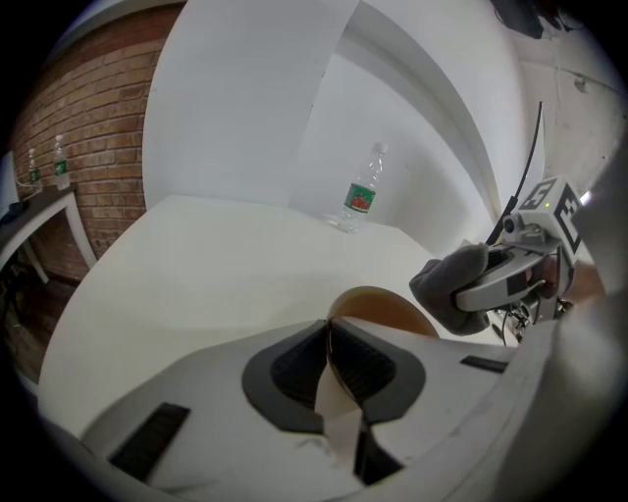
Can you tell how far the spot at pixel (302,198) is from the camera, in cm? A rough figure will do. Estimated at 56 cm.
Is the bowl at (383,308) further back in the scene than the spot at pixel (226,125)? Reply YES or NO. NO
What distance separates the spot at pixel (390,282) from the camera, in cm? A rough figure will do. Close to 25 cm.
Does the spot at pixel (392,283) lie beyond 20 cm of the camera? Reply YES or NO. YES
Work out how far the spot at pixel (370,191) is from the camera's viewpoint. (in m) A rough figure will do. 0.32 m, roughly.
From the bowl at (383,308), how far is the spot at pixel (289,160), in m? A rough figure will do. roughly 0.37 m
